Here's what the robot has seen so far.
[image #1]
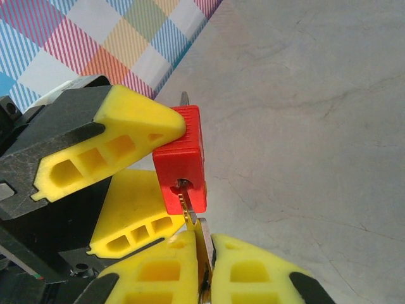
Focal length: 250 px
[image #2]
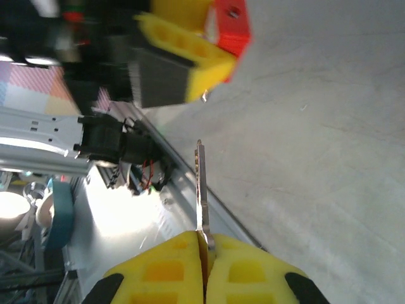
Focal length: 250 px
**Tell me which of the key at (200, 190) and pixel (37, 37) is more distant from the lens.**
Pixel (37, 37)

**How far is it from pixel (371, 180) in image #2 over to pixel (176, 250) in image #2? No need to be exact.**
9 inches

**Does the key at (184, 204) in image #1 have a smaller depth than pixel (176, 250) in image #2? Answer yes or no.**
No

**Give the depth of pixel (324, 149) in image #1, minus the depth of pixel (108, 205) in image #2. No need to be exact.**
-15 inches

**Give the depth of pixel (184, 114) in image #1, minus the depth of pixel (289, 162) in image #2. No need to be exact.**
-6 inches

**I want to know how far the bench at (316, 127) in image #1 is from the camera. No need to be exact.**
11 inches

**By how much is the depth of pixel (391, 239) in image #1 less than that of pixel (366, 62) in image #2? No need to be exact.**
2 inches

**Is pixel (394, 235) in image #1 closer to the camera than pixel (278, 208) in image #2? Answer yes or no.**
Yes

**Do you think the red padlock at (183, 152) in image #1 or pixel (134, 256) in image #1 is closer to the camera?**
Pixel (134, 256) in image #1

